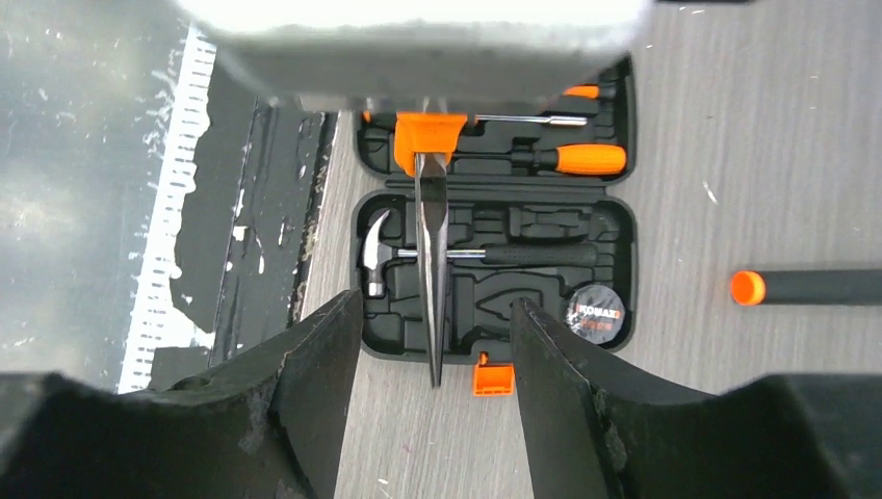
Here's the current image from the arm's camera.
<question>Tell me how far into the scene the orange latch at <426, 132> sits, measured from the camera. (in centimeters) A rough figure will do.</question>
<answer>14</answer>
<question>30 centimeters forward along the gripper axis — would that still leave it short of the small screwdriver at <582, 158>? Answer yes or no.</question>
<answer>No</answer>
<question>Where does the small screwdriver at <582, 158> sit, left or right, with respect to the gripper?</question>
<answer>right</answer>
